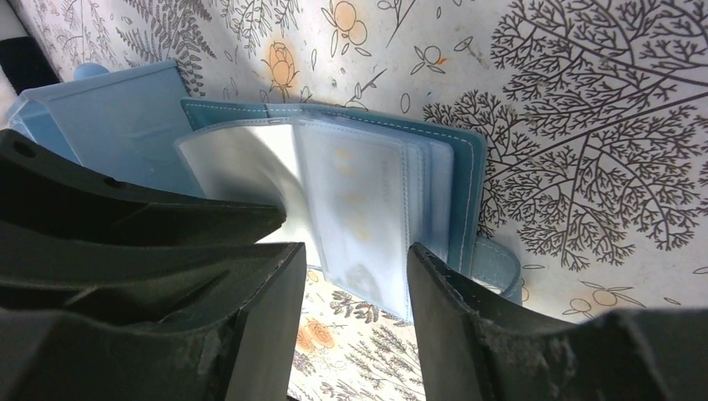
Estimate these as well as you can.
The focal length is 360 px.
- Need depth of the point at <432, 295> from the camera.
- Somewhere near 0.10 metres.
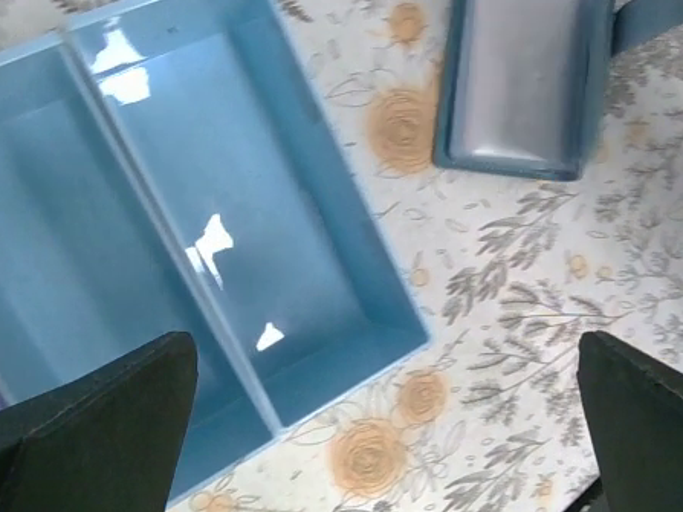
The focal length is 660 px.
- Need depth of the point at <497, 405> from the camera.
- Somewhere near 0.36 metres.
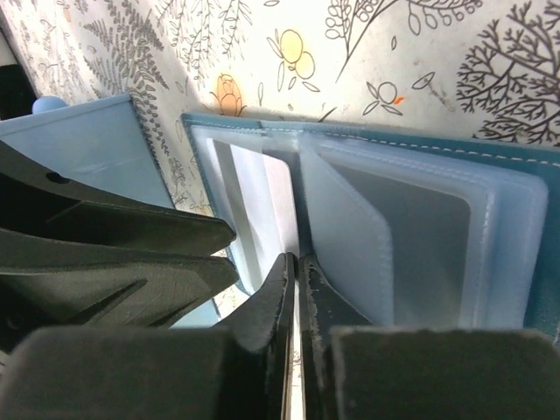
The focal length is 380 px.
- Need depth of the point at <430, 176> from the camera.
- Somewhere near 0.09 metres.
